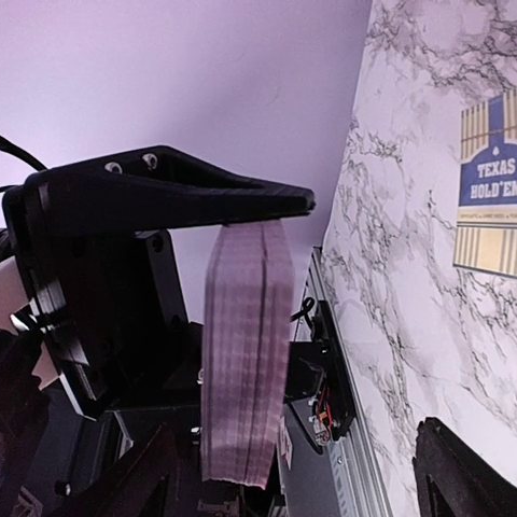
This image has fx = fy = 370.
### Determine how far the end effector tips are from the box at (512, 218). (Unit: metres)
0.130

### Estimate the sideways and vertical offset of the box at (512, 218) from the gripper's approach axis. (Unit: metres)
0.097 to the right and 0.038 up

